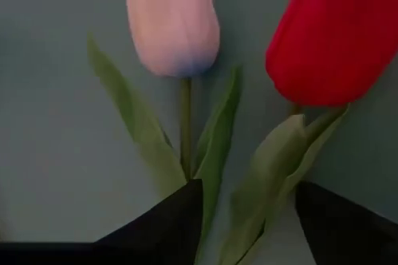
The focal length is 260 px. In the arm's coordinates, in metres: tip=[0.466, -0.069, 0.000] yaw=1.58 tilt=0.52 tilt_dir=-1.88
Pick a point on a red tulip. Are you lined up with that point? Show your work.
Red tulip: at (339, 48)
Going straight down, the gripper lands at: (254, 189)
Offset right in the picture ≈ 0.031 m
Offset up in the picture ≈ 0.051 m
Picture right, in the arm's axes = (cos(yaw), sin(yaw)) = (cos(1.58), sin(1.58)) = (-0.009, 1.000)
Picture up, in the arm's axes = (-sin(yaw), cos(yaw)) = (-1.000, -0.009)
Move = offset right × picture right + offset up × picture up = 0.031 × (-0.009, 1.000) + 0.051 × (-1.000, -0.009) = (-0.051, 0.031) m
New position = tip + move = (0.466, -0.069) + (-0.051, 0.031) = (0.415, -0.038) m
Length of the move = √((-0.051)² + 0.031²) = 0.060 m
Lined up (within 0.02 m)? 0.060 ≥ 0.02, so no
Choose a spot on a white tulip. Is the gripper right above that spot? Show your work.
White tulip: at (173, 32)
Going straight down, the gripper lands at: (254, 189)
Offset right in the picture ≈ -0.020 m
Offset up in the picture ≈ 0.059 m
Picture right, in the arm's axes = (cos(yaw), sin(yaw)) = (cos(1.58), sin(1.58)) = (-0.009, 1.000)
Picture up, in the arm's axes = (-sin(yaw), cos(yaw)) = (-1.000, -0.009)
Move = offset right × picture right + offset up × picture up = -0.020 × (-0.009, 1.000) + 0.059 × (-1.000, -0.009) = (-0.059, -0.021) m
New position = tip + move = (0.466, -0.069) + (-0.059, -0.021) = (0.407, -0.090) m
Length of the move = √((-0.059)² + (-0.021)²) = 0.063 m
Lined up (within 0.02 m)? 0.063 ≥ 0.02, so no
